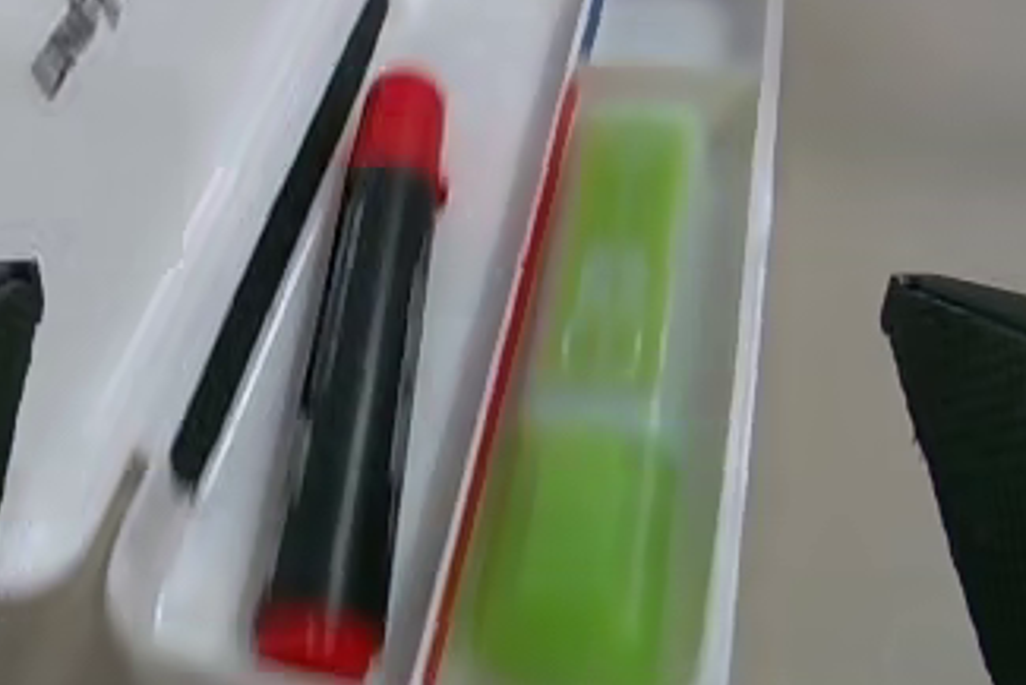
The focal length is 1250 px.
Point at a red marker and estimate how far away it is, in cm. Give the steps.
Pixel: (358, 374)
Edges: (307, 366), (413, 381)
Size in the image = sqrt((413 - 307)^2 + (381 - 366)^2) = 107 px
True size ≈ 1.8 cm
Depth = focal length * true size / size in the image = 1250 * 1.8 / 107 = 21.0 cm
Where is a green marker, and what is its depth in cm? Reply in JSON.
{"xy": [585, 452], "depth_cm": 18.9}
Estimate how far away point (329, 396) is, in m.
0.20
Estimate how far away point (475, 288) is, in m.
0.23
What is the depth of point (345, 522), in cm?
18.5
